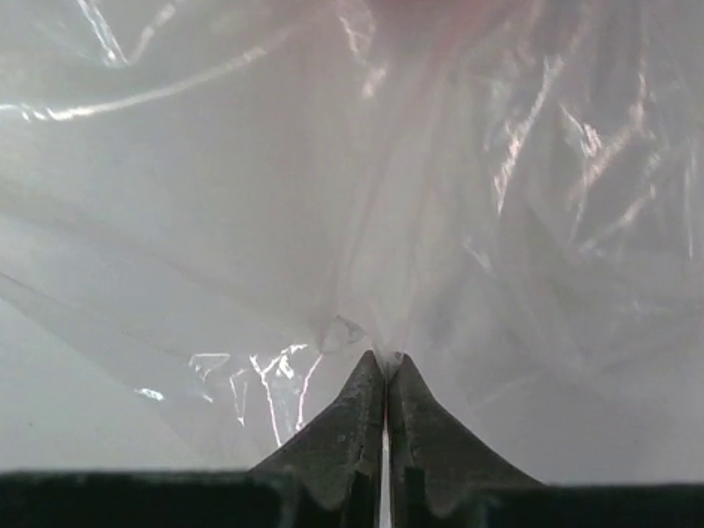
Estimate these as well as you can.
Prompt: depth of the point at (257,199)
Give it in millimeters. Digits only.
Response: 189

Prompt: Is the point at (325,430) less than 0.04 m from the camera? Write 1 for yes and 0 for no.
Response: 0

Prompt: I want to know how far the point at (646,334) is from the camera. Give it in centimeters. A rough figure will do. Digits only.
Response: 21

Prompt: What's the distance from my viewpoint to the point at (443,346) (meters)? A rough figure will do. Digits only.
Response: 0.20

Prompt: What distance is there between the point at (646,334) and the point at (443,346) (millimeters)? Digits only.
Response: 81

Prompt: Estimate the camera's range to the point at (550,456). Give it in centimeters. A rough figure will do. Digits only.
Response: 22

